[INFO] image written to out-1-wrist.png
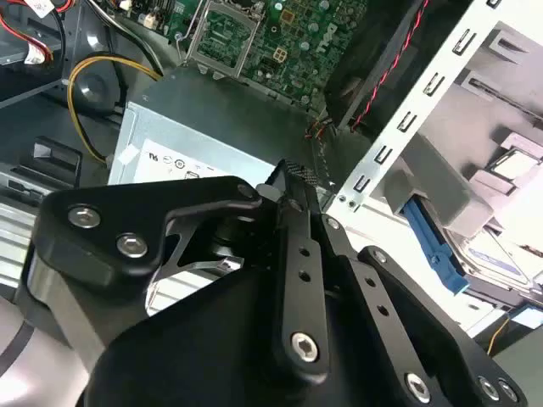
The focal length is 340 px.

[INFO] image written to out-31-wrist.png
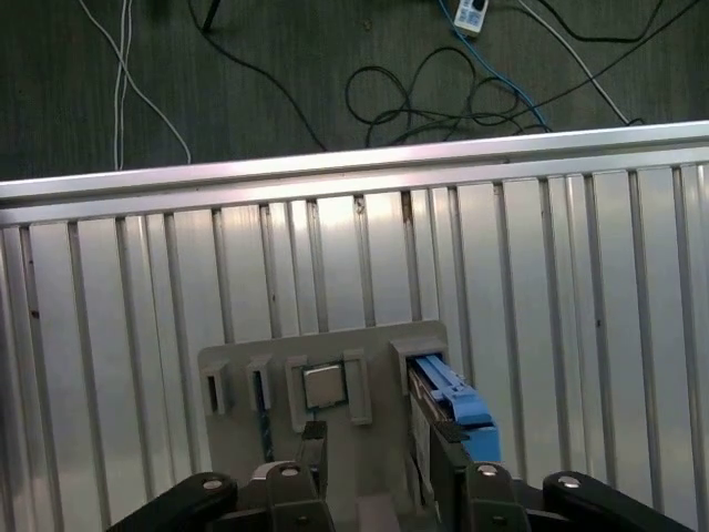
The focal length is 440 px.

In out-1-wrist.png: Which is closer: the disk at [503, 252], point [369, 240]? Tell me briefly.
Depth-wise, of the disk at [503, 252] and point [369, 240], the nearer is the disk at [503, 252].

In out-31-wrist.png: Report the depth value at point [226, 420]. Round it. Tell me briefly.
The distance from the camera to point [226, 420] is 14 inches.

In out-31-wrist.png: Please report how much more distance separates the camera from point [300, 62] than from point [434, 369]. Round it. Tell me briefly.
Measured from the camera, point [300, 62] sits behind point [434, 369] by 36 inches.

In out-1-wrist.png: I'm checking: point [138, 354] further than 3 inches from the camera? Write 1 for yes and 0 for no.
0

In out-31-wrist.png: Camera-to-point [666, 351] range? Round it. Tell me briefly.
Seen from the camera, point [666, 351] lies at a depth of 15 inches.

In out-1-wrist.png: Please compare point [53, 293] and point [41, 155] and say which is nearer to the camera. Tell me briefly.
Checking point [53, 293] against point [41, 155], the one with less depth is point [53, 293].

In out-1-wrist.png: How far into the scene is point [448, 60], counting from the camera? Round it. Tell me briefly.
Relative to the camera, point [448, 60] sits at a depth of 6 inches.

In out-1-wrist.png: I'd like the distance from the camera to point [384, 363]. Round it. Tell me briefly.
In camera coordinates, point [384, 363] has a depth of 3 inches.

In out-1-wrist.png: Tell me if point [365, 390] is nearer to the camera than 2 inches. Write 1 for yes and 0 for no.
0

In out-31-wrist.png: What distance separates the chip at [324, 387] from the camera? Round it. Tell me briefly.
Relative to the camera, the chip at [324, 387] sits at a depth of 14 inches.

